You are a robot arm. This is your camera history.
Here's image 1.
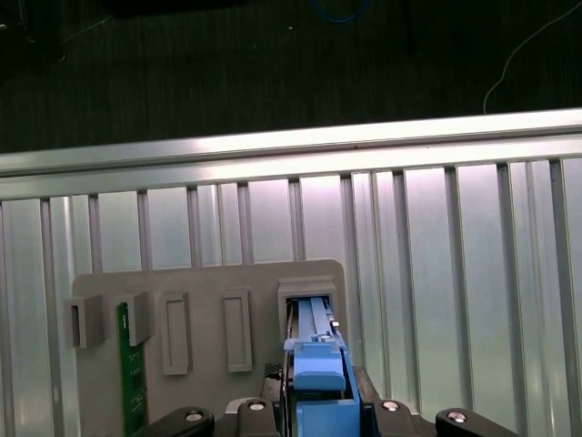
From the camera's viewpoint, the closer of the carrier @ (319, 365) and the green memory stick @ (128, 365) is the carrier.
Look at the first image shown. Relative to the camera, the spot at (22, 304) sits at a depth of 27.9 centimeters.
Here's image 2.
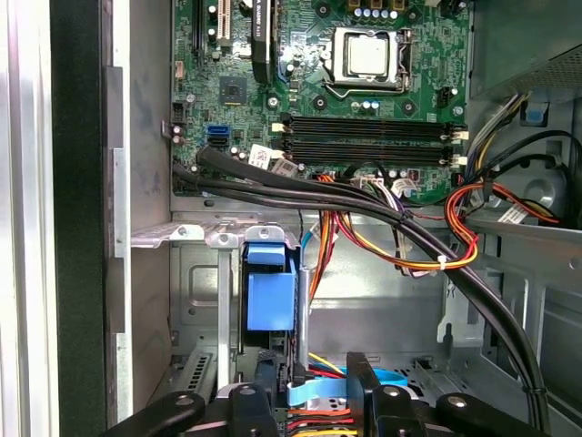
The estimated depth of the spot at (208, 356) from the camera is 30.3 centimeters.
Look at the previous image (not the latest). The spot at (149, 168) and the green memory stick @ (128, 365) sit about 14.5 centimeters from each other.
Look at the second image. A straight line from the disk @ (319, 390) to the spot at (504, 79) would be 26.6 centimeters long.
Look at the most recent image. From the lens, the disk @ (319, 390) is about 14.4 centimeters away.
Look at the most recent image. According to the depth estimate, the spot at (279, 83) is 29.7 centimeters from the camera.
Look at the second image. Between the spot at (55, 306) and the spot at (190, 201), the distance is 17.2 centimeters.
